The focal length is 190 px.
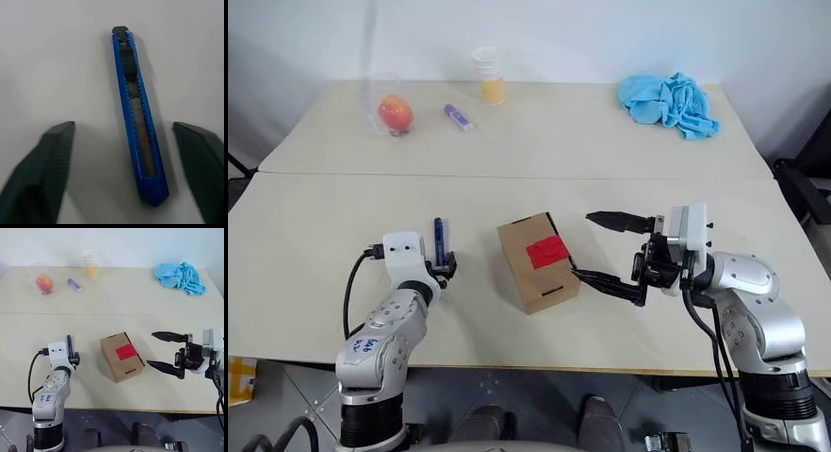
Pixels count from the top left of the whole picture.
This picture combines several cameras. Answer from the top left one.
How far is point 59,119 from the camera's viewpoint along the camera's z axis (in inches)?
4.38

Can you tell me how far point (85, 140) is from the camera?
104mm

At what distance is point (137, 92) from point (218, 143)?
0.177 ft

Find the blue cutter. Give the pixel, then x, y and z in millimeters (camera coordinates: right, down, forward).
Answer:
(136, 112), at (14, 0, 105)

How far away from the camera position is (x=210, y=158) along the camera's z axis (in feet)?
0.217

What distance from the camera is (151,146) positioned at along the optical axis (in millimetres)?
97

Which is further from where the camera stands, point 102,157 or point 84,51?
point 84,51

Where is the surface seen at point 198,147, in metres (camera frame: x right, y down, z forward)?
(0.036, 0.015, 0.075)

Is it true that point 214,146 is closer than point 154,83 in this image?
Yes

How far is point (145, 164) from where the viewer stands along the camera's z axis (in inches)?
3.65

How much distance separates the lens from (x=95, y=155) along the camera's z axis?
10.0 centimetres

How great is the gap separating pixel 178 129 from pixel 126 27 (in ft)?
0.319

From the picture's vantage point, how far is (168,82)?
12.1 cm

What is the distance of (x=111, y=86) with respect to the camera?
0.397 ft

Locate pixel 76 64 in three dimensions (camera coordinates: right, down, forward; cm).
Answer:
(-2.6, -3.4, 13.2)

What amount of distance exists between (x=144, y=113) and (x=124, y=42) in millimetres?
55

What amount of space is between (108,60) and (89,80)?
21 millimetres

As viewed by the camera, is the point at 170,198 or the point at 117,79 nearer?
the point at 170,198
